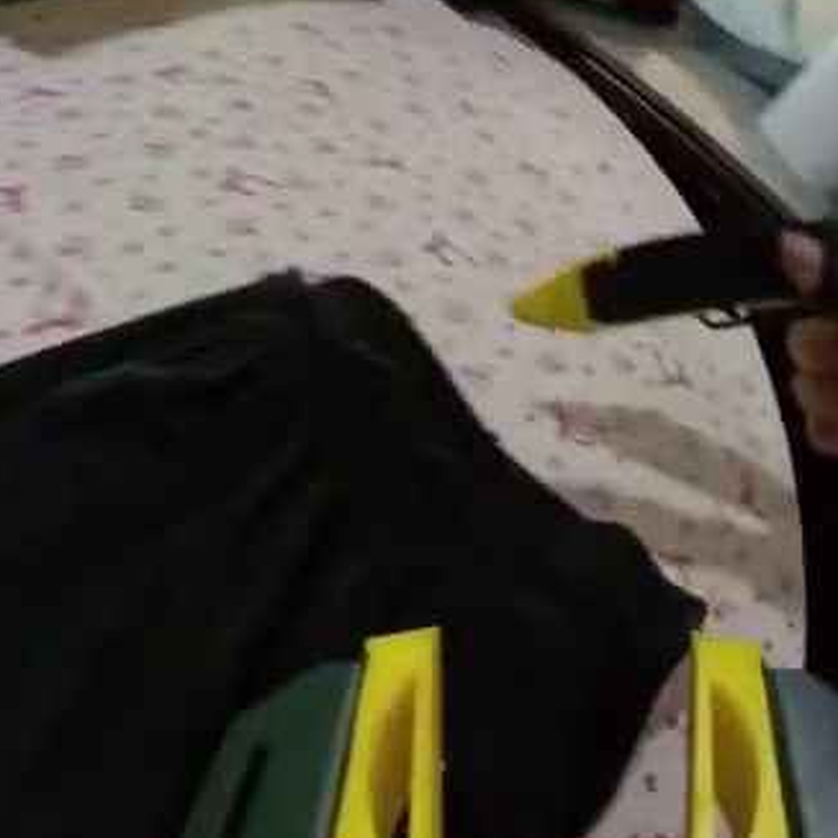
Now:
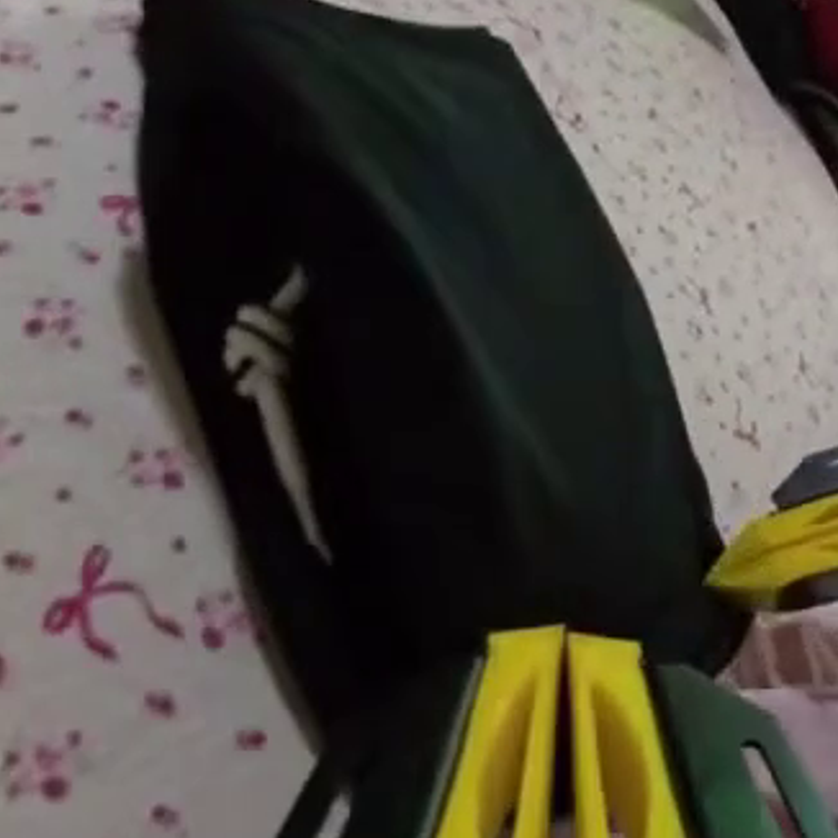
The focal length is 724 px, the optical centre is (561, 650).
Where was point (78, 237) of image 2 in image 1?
out of view
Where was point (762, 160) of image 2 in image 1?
[447, 120]
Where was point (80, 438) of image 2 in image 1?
out of view
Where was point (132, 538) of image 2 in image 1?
out of view
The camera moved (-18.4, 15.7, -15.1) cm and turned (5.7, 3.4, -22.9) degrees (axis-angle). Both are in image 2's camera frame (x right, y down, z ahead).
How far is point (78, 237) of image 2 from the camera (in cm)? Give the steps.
Same point in image 1: out of view, so can't triangulate
Depth by eye ≈ 19.5 cm
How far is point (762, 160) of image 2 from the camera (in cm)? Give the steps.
Same point in image 1: (447, 120)
Lens distortion: too large to triangulate
Depth by eye ≈ 69.4 cm
